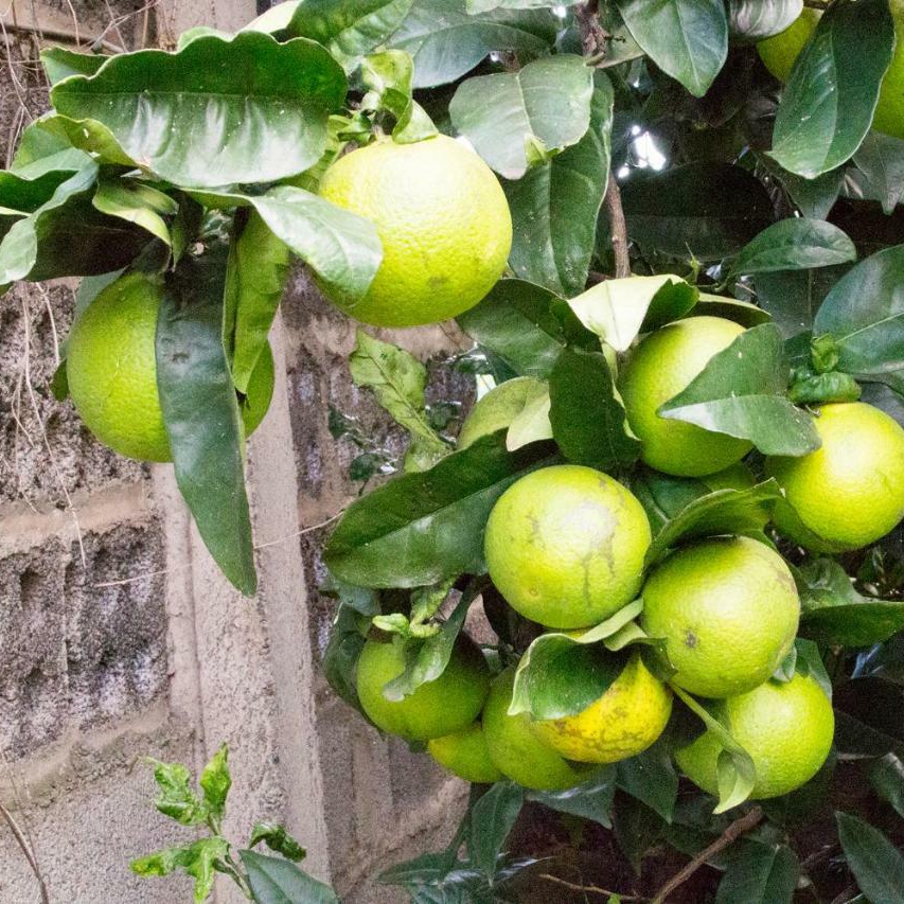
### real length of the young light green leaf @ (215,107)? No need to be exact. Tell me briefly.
I'd say 4 in.

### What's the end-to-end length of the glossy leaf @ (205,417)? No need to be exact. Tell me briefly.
About 4 in.

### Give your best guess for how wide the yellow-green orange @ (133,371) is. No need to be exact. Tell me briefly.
It measures about 3 in.

